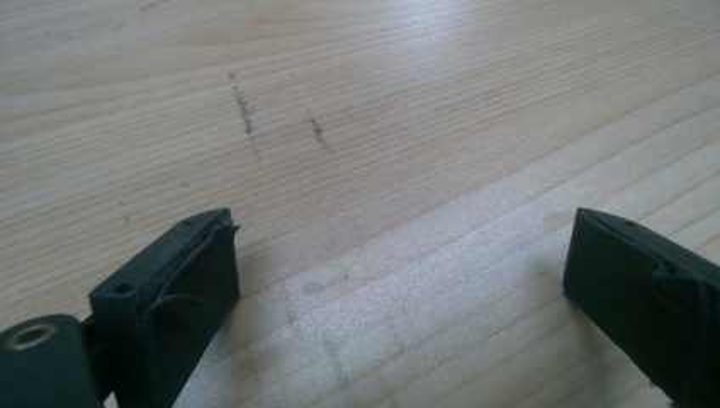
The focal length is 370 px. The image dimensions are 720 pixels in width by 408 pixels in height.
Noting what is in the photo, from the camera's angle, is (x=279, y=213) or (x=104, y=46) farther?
(x=104, y=46)

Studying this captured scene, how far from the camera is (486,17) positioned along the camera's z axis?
151 mm

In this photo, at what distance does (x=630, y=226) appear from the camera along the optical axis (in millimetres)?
76

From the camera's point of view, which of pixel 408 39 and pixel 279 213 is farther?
pixel 408 39

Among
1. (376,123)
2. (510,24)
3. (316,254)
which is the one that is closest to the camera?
(316,254)

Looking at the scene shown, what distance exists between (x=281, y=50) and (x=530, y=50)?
9.7 centimetres

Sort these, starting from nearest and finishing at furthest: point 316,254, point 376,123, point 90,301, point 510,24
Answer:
point 90,301, point 316,254, point 376,123, point 510,24

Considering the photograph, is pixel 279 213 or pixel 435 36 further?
pixel 435 36

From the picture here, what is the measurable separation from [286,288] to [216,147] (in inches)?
2.16

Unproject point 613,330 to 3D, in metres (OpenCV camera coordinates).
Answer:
(0.052, 0.026, 0.075)

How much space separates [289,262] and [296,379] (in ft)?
0.100

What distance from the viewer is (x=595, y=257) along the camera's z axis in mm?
79

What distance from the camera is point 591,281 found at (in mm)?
80

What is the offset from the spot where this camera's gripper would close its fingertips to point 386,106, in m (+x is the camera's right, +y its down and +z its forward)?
(-0.001, -0.042, 0.016)

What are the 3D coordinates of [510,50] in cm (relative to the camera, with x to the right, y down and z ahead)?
(5.8, -6.0, 14.2)

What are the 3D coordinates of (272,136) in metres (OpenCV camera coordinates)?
(-0.030, -0.023, 0.124)

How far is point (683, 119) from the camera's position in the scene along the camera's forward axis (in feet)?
0.414

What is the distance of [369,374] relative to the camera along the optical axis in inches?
3.58

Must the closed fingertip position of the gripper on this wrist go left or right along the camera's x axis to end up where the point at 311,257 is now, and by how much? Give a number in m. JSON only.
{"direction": "left", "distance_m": 0.023}

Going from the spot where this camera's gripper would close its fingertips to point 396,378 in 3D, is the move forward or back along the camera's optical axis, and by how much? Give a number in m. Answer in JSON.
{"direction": "back", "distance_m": 0.023}

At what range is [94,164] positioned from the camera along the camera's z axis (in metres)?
0.120

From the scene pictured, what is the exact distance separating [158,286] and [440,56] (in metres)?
0.124

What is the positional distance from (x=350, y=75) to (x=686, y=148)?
116 millimetres

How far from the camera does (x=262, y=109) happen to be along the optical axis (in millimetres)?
130

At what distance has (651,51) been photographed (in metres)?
0.141

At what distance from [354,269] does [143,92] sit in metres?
0.102

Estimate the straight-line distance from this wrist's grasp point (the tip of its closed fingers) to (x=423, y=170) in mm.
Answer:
21
